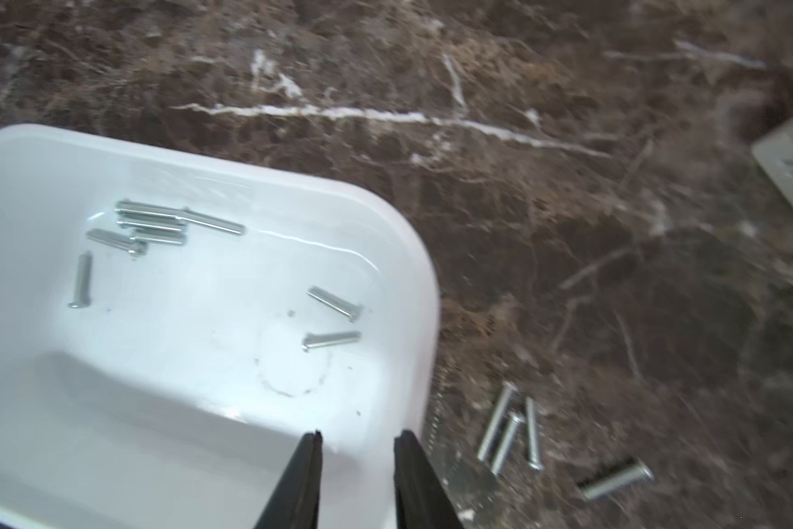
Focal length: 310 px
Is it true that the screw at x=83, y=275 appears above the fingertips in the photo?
Yes.

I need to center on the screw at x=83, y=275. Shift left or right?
Easy: left.

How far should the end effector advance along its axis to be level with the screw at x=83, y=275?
4.7 in in the pointing direction.

